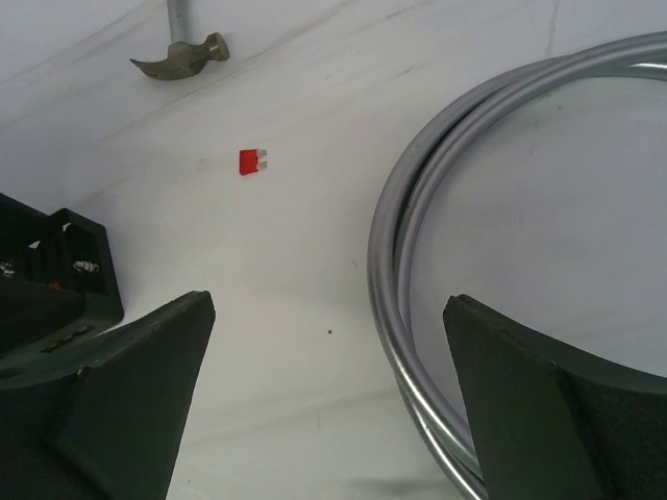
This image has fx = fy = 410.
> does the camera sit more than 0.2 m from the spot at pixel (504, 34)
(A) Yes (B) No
(A)
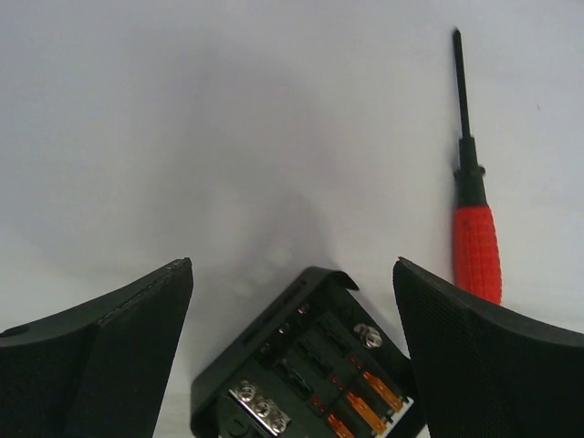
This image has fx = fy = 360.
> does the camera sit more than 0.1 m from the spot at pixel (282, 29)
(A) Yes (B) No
(A)
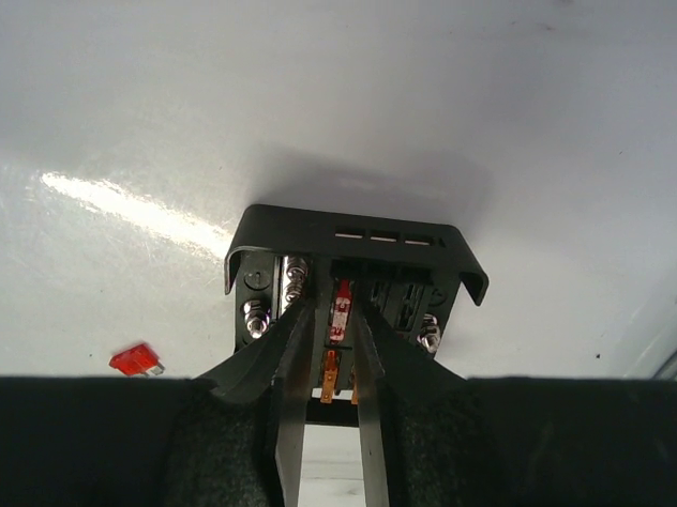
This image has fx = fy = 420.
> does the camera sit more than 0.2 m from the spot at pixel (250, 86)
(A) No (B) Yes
(A)
